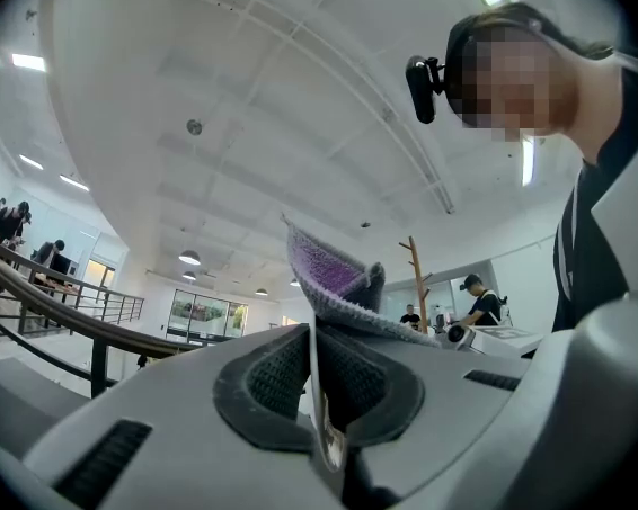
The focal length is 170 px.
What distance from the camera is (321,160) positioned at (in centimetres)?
257.3

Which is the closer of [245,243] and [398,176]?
[398,176]

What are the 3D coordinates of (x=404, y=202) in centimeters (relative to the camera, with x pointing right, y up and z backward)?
(185.7, 112.4, -338.8)

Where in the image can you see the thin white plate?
(313, 374)

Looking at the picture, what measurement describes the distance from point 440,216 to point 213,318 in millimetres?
8159

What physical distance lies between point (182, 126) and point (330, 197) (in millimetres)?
3105

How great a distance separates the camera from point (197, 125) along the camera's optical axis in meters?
1.269

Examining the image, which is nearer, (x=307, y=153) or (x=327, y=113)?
(x=327, y=113)

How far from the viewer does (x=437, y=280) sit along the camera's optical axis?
4139 millimetres

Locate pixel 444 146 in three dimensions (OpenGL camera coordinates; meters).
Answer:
(1.977, 1.630, -2.006)

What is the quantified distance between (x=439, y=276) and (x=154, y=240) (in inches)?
322.90

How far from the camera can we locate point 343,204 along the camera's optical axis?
366.7 centimetres

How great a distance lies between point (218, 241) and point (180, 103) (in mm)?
3994

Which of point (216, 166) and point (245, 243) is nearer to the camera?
point (216, 166)

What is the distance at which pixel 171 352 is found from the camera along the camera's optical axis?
0.470 meters

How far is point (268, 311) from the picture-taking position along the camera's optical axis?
682.2 cm

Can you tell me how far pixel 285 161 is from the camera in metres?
2.677

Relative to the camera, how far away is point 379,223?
13.922 feet
